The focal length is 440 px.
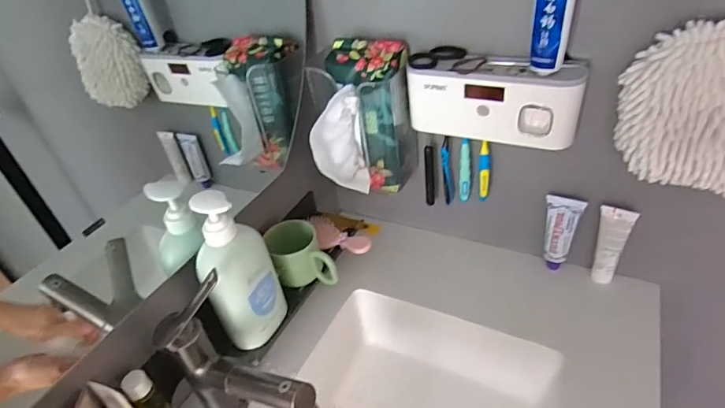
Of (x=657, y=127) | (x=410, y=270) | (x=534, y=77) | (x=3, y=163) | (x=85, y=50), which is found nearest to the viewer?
(x=657, y=127)

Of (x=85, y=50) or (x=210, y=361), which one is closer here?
(x=210, y=361)

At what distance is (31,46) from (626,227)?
1591mm

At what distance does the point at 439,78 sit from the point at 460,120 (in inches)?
2.53

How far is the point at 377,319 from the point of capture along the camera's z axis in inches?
28.84

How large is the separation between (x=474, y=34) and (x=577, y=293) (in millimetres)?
501

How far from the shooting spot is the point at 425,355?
2.292ft

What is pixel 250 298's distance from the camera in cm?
53.6

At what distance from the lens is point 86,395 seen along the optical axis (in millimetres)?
456

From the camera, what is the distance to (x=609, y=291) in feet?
2.231

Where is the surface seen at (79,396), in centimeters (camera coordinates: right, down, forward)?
(-29.0, 19.7, 45.2)

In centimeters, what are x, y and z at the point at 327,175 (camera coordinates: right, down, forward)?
(-4.9, -4.0, 61.7)

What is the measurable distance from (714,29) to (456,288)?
0.499m

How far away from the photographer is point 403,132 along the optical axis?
2.145ft

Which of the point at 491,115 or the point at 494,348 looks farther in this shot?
the point at 494,348

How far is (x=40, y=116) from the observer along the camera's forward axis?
4.542 ft

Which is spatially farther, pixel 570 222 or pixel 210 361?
pixel 570 222

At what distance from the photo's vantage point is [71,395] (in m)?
0.443

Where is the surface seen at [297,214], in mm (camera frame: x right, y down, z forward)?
(-113, 19, 768)

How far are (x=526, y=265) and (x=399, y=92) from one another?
379 millimetres

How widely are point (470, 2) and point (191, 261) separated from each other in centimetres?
66.3

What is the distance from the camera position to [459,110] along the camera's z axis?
579 mm

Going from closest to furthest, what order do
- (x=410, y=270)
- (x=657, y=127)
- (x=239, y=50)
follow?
(x=657, y=127) < (x=239, y=50) < (x=410, y=270)
